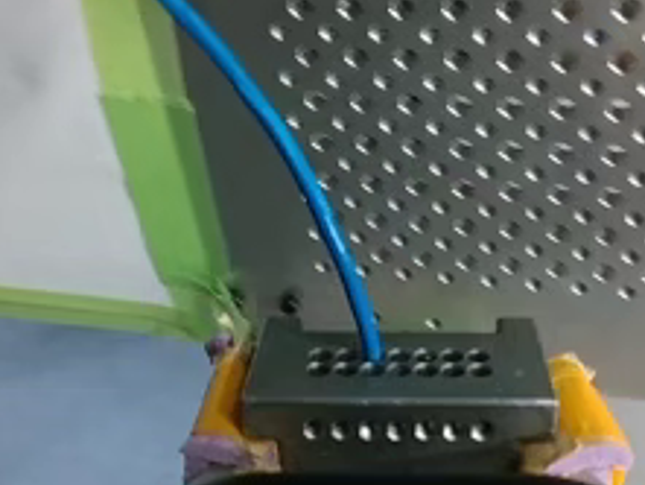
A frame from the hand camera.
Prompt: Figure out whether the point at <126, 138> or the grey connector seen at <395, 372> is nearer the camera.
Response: the grey connector seen at <395, 372>

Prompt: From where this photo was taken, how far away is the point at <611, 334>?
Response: 0.391 m

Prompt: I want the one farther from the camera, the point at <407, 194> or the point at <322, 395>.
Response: the point at <407, 194>

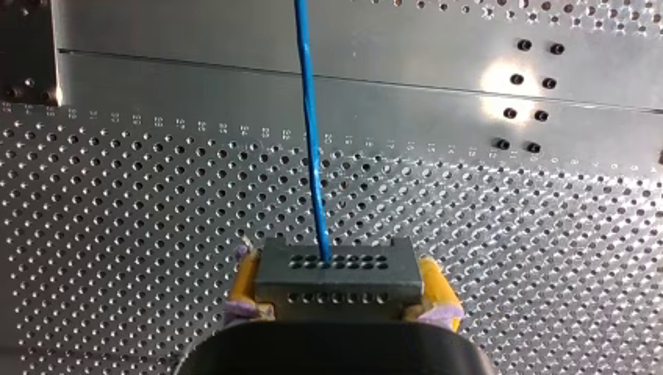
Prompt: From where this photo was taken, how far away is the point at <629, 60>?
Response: 0.427 m

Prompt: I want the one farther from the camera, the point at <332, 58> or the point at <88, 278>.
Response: the point at <88, 278>

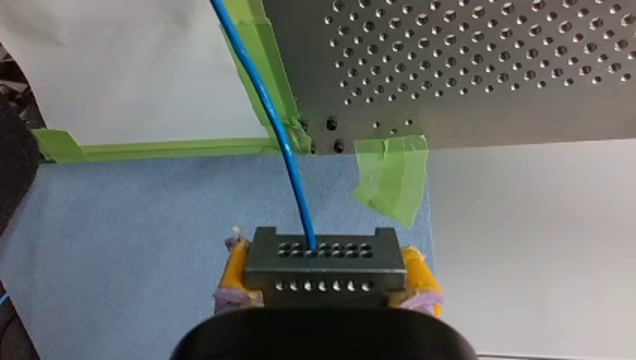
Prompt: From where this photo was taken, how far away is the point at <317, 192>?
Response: 0.607 m

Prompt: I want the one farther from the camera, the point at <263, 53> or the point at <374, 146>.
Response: the point at <374, 146>

